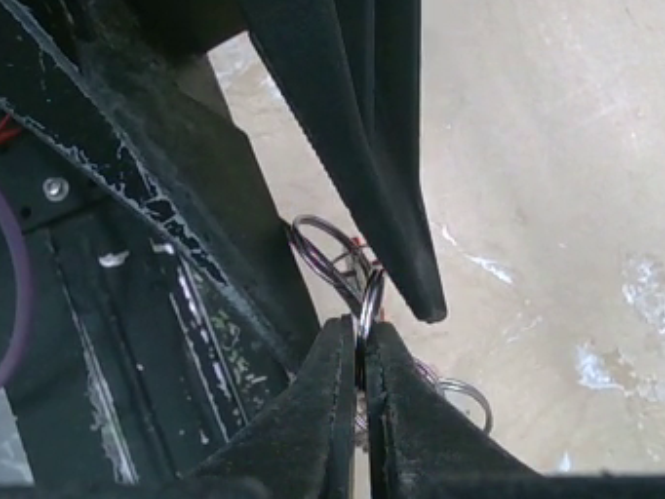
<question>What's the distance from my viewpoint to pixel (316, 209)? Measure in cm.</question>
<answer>41.4 centimetres</answer>
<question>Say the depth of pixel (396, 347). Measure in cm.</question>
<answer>12.0 centimetres</answer>
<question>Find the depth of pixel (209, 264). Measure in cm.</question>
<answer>14.2 centimetres</answer>
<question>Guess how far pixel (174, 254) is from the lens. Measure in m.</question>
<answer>0.419 metres</answer>
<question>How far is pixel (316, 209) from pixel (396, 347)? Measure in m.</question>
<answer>0.297 metres</answer>
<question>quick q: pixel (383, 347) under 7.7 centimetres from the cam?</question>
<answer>no</answer>
